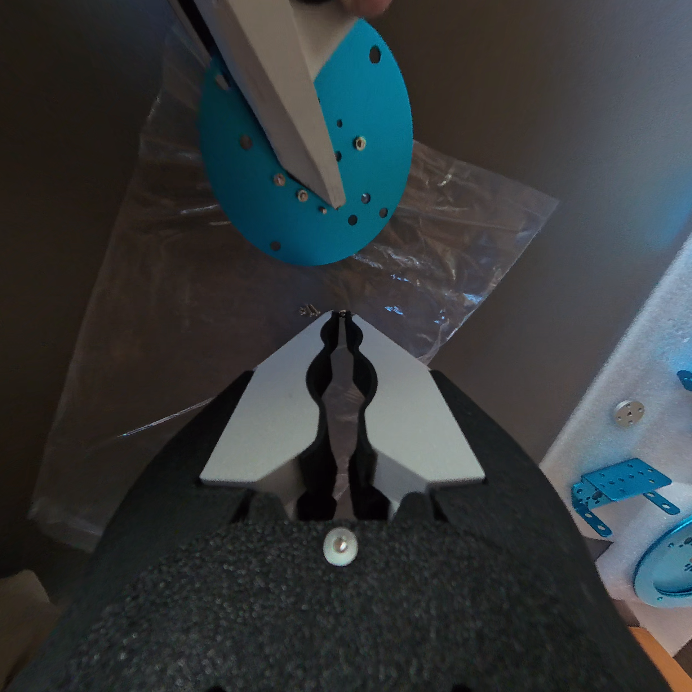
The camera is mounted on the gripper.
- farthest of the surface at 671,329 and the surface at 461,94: The surface at 671,329.
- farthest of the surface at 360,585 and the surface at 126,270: The surface at 126,270.
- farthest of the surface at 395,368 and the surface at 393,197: The surface at 393,197.
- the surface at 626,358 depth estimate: 18.7 cm.
